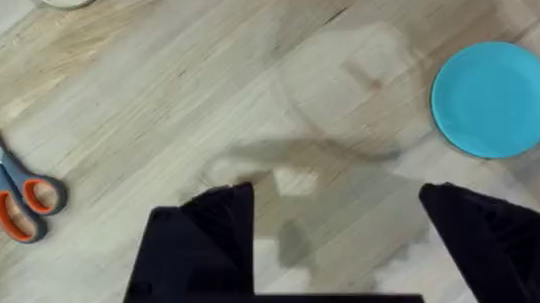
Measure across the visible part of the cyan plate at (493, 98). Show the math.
True size ≈ 11.5 cm
Edges: (494, 42), (494, 158)
Apparent size = 158 − 42 = 116 px
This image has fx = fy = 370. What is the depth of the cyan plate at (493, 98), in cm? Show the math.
Depth = focal length × true size ÷ apparent size = 370 × 11.5 ÷ 116 = 36.7 cm
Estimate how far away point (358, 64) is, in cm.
38.4
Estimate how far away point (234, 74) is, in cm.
39.8
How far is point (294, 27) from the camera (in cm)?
39.4
